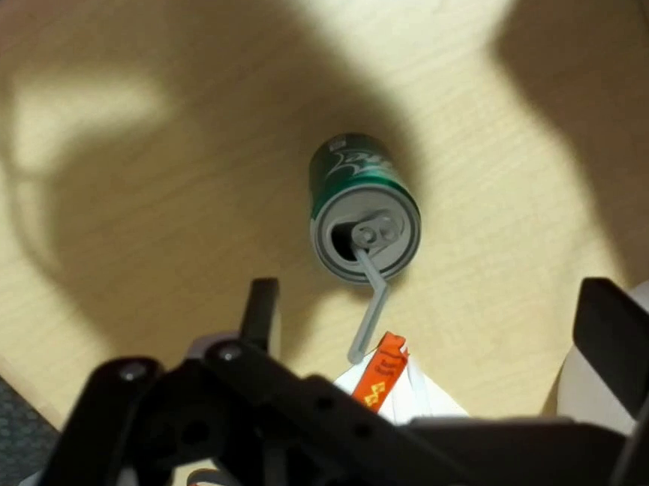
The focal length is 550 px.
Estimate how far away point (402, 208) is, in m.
0.27
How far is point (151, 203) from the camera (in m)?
0.37
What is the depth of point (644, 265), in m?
0.40
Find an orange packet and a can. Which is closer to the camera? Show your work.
Orange packet: at (389, 360), depth ≈ 42.0 cm
Can: at (366, 216), depth ≈ 26.9 cm
Comparison: 26.9 < 42.0
Closer to the camera: can
